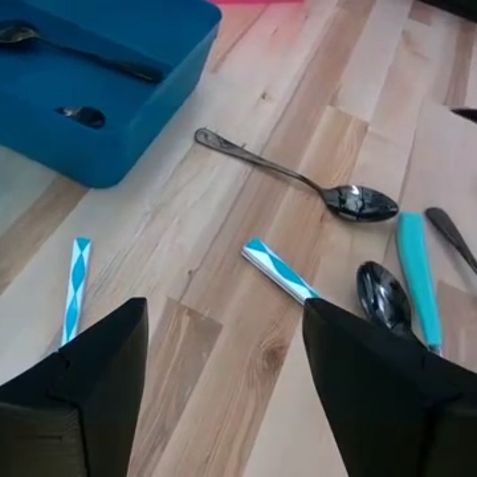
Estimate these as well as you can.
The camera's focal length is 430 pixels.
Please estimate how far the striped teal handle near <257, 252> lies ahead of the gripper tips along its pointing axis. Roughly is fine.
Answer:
18 centimeters
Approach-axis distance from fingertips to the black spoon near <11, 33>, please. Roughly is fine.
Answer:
33 centimeters
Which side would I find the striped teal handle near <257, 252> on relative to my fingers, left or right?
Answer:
right
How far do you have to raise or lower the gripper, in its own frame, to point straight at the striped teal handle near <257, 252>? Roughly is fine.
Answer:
5 centimeters down
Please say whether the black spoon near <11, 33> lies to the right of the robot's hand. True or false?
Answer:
false
